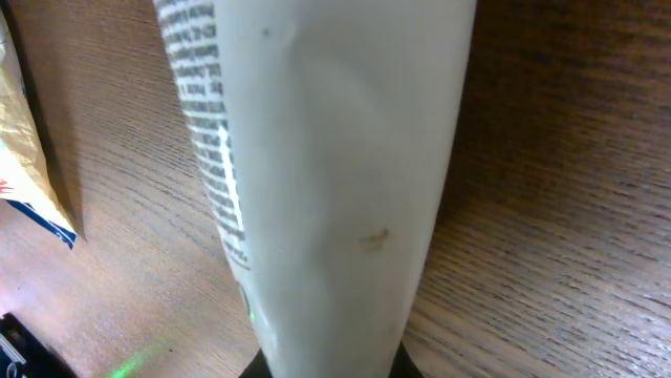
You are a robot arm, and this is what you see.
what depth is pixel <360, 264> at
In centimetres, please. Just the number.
6.1

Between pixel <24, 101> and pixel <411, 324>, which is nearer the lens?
pixel <411, 324>

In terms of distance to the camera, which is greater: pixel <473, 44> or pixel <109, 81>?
pixel <109, 81>

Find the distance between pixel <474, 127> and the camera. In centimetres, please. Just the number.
7.6

